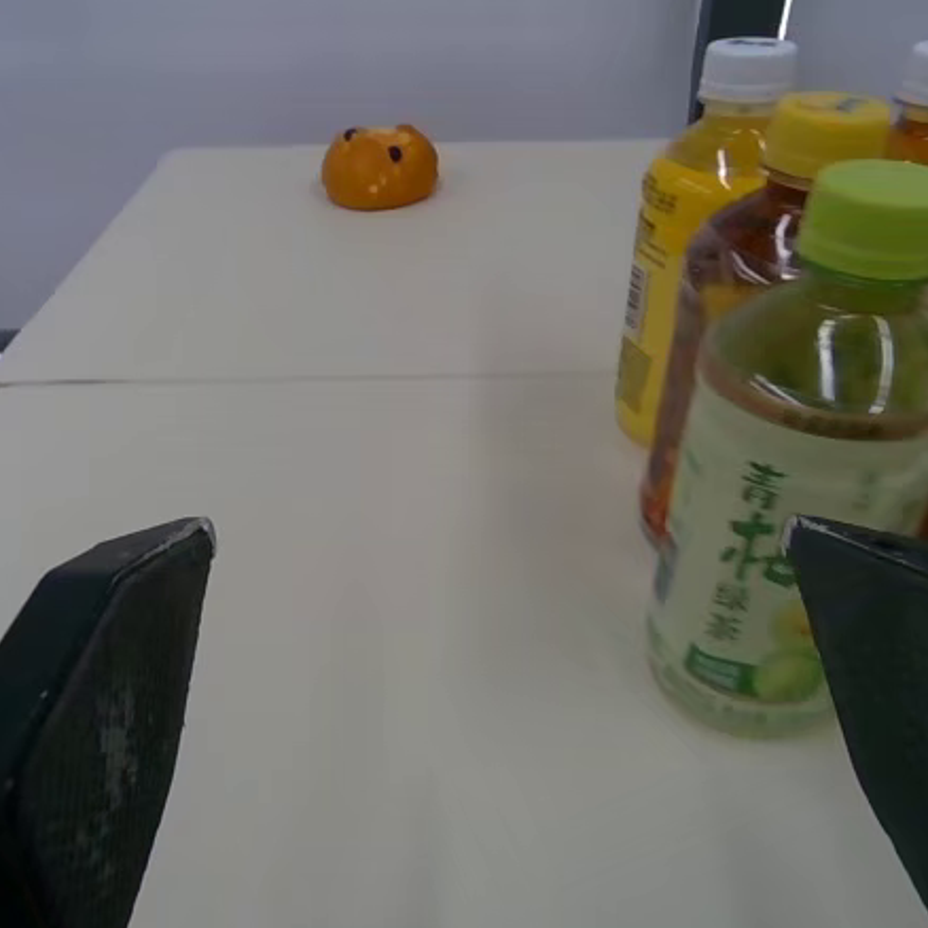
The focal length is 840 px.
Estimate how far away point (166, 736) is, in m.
0.085
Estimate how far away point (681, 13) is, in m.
0.805
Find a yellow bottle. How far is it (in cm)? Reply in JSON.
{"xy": [708, 166], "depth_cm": 28.9}
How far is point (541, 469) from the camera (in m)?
0.351
